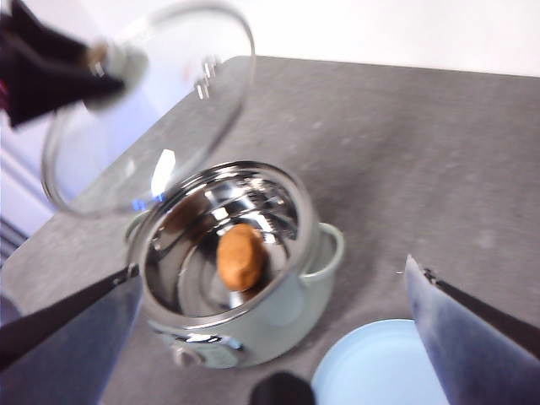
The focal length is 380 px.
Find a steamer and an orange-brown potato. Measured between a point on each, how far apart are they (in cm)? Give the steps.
Steamer: pixel (229, 270), depth ≈ 45.1 cm
Orange-brown potato: pixel (241, 256), depth ≈ 45.5 cm
Difference in the image plane ≈ 2.2 cm
Depth difference = 45.5 − 45.1 = 0.4 cm
Distance = √(difference in the image plane² + depth difference²) = √(2.2² + 0.4²) = 2.2 cm
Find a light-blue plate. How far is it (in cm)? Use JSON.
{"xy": [380, 366], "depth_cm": 42.3}
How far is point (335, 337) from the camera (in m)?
0.465
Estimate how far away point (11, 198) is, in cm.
132.2
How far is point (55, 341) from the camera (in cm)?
8.3
